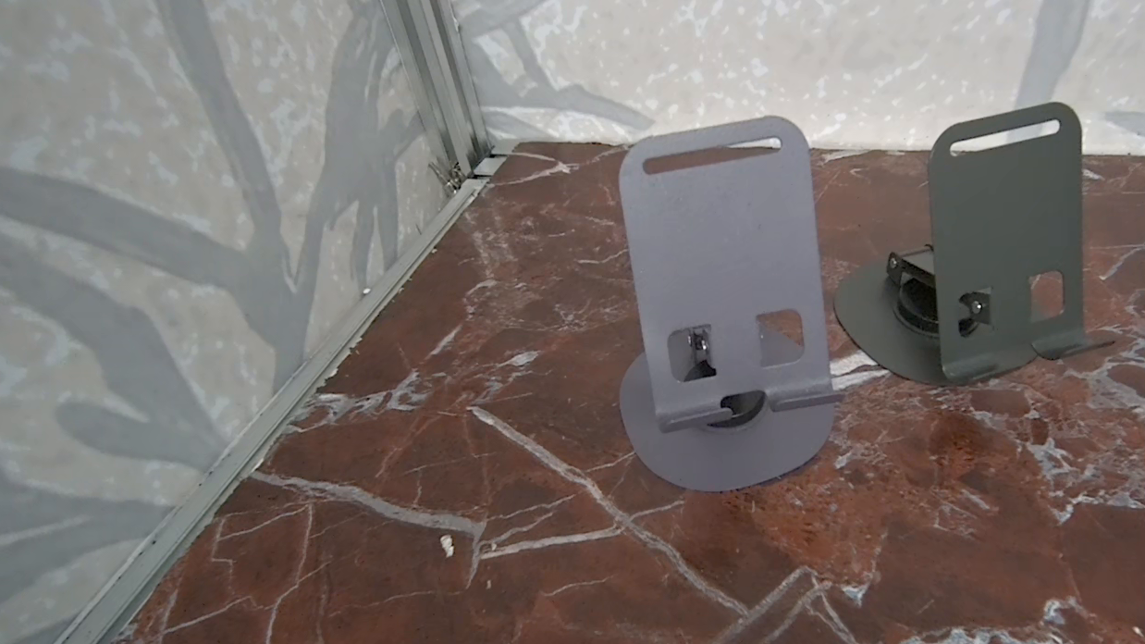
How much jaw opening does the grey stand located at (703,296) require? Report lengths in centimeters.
Somewhere near 5.8 cm.
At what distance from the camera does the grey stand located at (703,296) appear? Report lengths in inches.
7.6 in from the camera.
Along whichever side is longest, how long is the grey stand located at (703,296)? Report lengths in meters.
That's around 0.115 m.
